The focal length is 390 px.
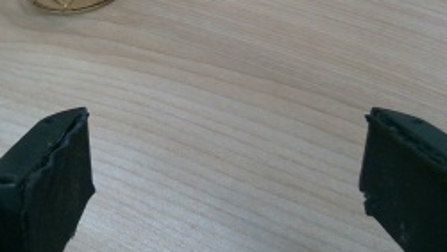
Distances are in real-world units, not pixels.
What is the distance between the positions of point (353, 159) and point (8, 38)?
0.612 feet

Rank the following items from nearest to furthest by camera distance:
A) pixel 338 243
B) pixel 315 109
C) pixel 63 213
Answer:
1. pixel 63 213
2. pixel 338 243
3. pixel 315 109

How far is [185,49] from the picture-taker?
7.83 inches

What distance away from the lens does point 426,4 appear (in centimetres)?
21.7

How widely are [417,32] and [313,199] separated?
0.367ft

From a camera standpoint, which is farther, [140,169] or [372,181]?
[140,169]

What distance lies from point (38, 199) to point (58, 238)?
1.4 cm

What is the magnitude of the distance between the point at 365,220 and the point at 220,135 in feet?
0.21

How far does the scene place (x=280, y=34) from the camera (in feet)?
0.67

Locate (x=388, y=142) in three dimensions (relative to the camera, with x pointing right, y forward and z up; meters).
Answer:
(0.036, 0.088, -0.003)

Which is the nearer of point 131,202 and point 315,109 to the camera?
point 131,202

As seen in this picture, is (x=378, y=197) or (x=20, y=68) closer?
(x=378, y=197)

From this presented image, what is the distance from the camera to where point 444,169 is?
7.3 centimetres

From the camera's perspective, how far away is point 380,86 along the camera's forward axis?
0.19m

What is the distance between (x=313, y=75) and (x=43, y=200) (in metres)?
0.15

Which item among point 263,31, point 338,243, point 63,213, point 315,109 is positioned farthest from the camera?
point 263,31

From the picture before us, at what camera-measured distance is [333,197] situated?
0.16 meters

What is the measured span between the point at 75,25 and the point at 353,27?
5.91 inches

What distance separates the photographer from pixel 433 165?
7.5 centimetres

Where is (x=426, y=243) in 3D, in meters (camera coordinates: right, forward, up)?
(0.039, 0.080, -0.023)

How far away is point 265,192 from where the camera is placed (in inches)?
6.16

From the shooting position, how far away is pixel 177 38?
203 millimetres

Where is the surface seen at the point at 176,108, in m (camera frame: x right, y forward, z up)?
(-0.022, 0.178, 0.008)
